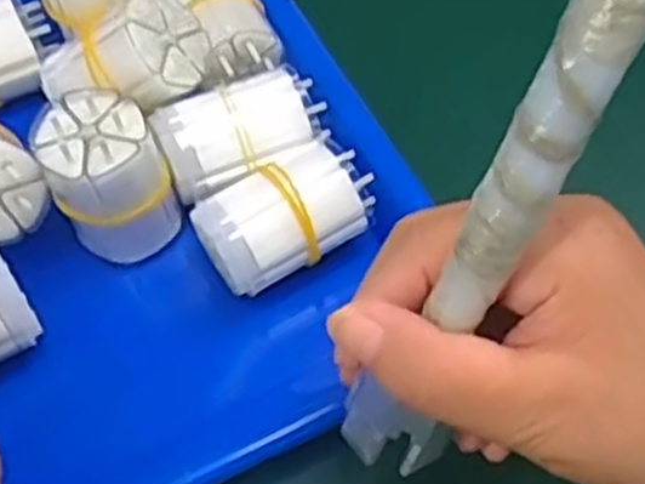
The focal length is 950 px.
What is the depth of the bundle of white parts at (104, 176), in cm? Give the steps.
Opposite edges: (68, 93), (148, 258)
Actual size ≈ 6.7 cm
Size in the image = sqrt((148 - 68)^2 + (258 - 93)^2) = 183 px
Distance from the camera = focal length * actual size / size in the image = 950 * 6.7 / 183 = 34.8 cm
